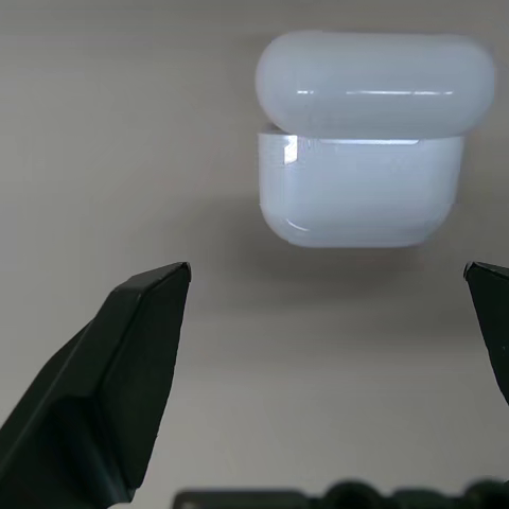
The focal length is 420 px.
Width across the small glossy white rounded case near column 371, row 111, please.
approximately 4 centimeters

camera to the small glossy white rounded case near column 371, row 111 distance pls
approximately 8 centimeters

